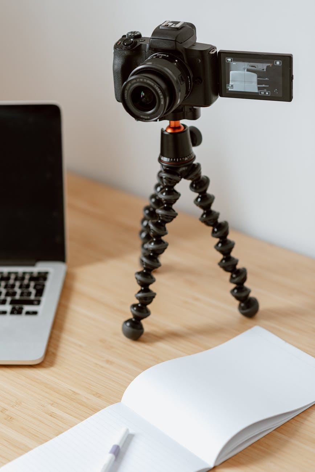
the camera grip camera depth: 93.1 centimetres
the black digital camera at (190, 73) maximum length: 18.0 centimetres
width of the black digital camera at (190, 73) in scene: 9.6 centimetres
the black tripod leg at (152, 251) breadth: 2.0 centimetres
